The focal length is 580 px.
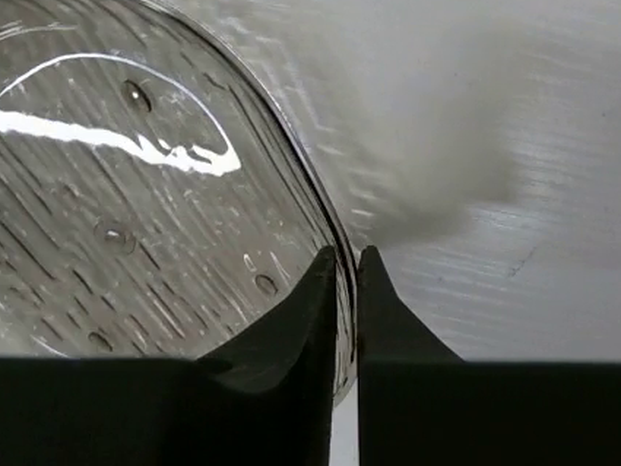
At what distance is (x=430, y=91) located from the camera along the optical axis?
0.13 metres

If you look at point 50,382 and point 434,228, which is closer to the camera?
point 50,382

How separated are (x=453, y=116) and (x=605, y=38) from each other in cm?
3.6

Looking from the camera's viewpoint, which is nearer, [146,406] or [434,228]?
[146,406]

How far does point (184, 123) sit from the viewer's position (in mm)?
143

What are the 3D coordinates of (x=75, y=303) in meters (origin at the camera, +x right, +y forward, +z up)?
(-0.067, 0.175, -0.020)

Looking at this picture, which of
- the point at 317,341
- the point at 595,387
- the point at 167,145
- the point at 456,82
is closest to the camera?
the point at 595,387

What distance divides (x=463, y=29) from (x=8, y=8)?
4.15 inches

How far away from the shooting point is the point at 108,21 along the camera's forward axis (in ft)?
0.44

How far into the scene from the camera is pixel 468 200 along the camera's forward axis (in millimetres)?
140

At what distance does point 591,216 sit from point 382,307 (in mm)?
68

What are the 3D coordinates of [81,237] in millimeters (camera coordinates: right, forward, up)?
(-61, 163, -1)

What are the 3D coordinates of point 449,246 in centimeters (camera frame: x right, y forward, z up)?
(3.7, 14.9, -0.3)

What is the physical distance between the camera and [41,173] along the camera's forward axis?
15.5cm

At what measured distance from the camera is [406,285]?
0.16 m

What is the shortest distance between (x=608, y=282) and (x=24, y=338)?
17.1 cm

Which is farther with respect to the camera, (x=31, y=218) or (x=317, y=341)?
(x=31, y=218)

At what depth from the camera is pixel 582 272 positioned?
144 millimetres

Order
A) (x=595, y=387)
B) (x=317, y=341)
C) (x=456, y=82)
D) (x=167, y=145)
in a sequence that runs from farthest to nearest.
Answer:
(x=167, y=145)
(x=456, y=82)
(x=317, y=341)
(x=595, y=387)

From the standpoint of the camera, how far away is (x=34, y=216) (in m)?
0.16

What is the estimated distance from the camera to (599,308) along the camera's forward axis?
14.9 centimetres

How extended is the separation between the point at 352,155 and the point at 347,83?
0.02 m

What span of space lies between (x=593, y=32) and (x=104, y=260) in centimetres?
13.7
